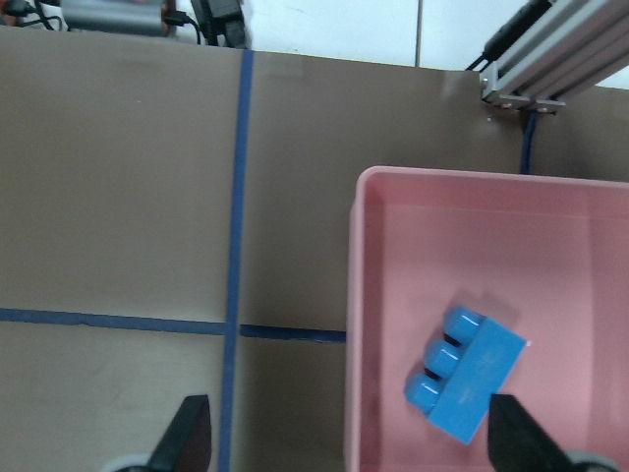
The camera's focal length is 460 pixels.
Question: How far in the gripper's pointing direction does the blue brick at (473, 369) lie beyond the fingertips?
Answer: 0.184m.

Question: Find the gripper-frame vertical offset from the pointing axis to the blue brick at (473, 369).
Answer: 0.065m down.

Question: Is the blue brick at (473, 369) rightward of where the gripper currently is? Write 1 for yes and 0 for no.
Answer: 1

